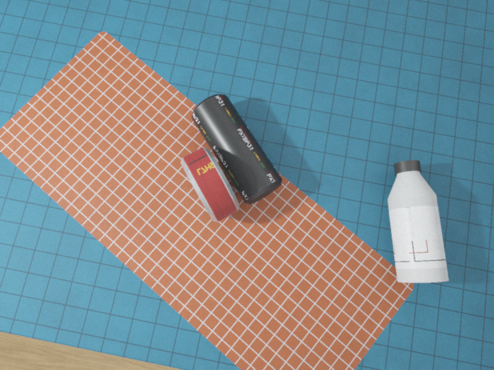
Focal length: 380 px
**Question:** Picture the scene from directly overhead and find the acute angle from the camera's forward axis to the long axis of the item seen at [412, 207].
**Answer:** 6°

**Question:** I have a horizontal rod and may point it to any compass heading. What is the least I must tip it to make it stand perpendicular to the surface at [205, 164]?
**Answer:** 71°

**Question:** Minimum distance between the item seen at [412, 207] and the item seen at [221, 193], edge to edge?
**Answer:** 18.1 cm

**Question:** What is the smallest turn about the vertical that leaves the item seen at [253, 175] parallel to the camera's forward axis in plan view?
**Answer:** 35°

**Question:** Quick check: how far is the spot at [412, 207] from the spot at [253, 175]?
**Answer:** 18.3 cm

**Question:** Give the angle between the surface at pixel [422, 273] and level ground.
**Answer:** 23°

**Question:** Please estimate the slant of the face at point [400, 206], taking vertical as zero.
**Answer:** 36°

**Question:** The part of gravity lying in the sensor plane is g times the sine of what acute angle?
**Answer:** 11°

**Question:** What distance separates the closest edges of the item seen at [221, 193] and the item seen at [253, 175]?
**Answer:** 0.5 cm

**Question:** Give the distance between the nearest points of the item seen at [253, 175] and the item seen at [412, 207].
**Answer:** 13.0 cm

